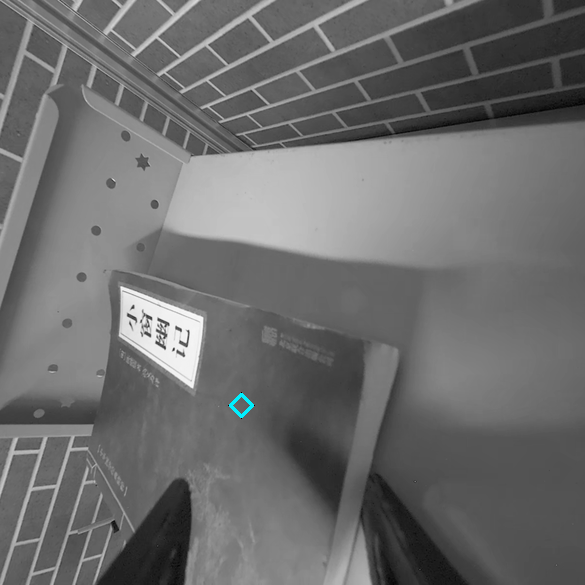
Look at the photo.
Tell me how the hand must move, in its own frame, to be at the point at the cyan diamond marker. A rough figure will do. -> 1cm to the left, 0cm up and 3cm forward in the gripper frame.
